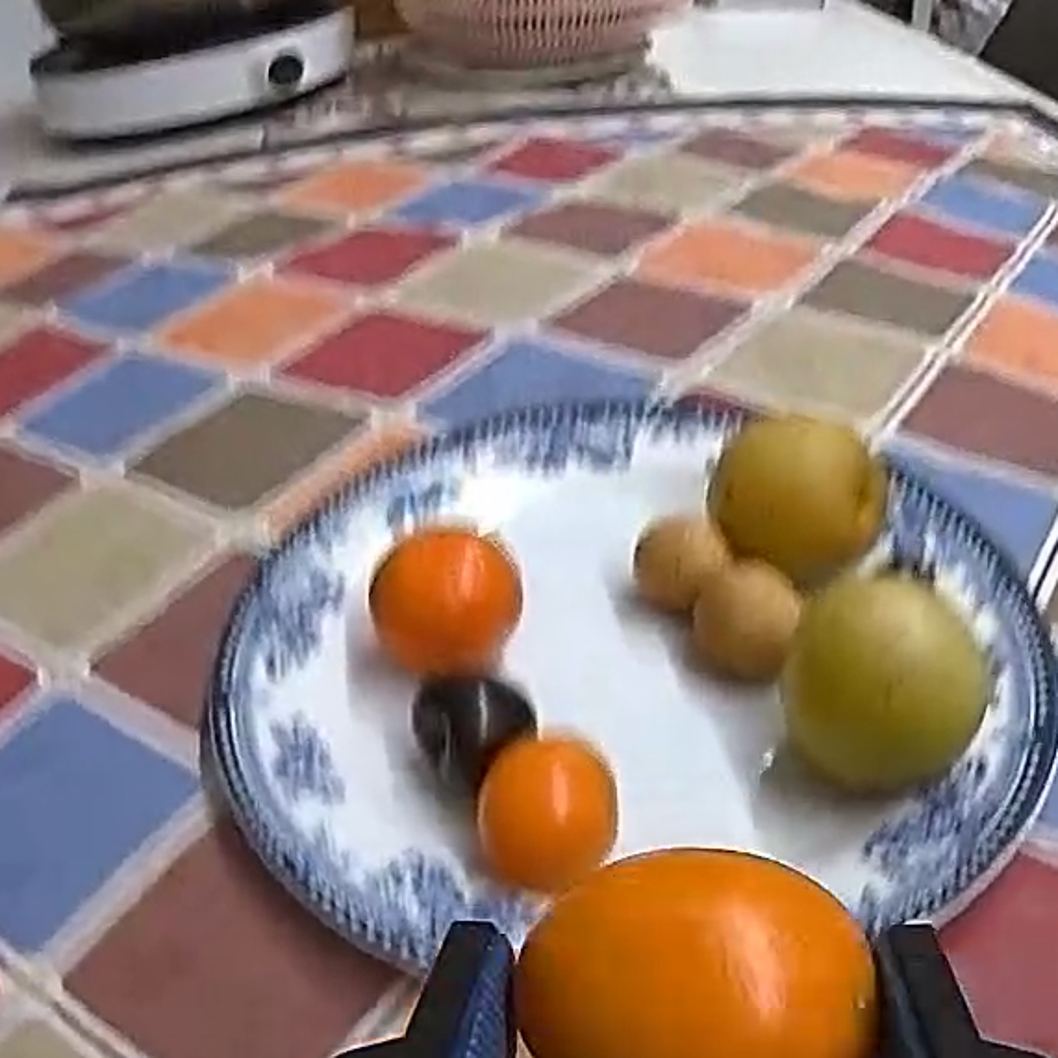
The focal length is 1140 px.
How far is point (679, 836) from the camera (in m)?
0.258
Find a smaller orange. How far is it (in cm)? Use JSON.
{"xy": [449, 599], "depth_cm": 27.6}
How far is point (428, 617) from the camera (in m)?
0.275
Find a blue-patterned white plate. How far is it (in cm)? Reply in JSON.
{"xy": [306, 723], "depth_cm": 27.0}
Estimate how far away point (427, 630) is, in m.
0.276
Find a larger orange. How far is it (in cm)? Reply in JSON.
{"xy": [697, 992], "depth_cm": 10.2}
